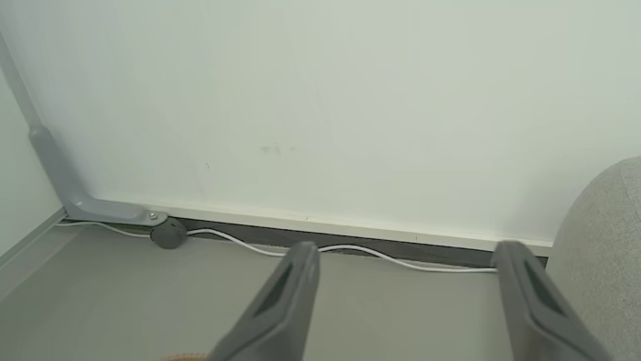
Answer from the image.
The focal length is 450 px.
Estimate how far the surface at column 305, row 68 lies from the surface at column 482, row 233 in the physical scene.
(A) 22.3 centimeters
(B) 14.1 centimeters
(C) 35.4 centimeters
C
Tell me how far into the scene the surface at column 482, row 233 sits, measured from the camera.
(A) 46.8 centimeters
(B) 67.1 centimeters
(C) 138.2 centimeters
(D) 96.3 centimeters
B
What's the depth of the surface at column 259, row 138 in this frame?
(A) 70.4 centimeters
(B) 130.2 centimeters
A
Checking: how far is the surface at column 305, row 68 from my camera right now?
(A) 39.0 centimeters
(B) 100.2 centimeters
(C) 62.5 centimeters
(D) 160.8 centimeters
C
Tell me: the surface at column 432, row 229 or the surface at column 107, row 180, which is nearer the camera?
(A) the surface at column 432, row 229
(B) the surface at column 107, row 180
A
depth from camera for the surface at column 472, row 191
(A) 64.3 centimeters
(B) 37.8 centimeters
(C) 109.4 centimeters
A
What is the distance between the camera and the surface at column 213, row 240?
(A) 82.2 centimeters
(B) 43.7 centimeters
A
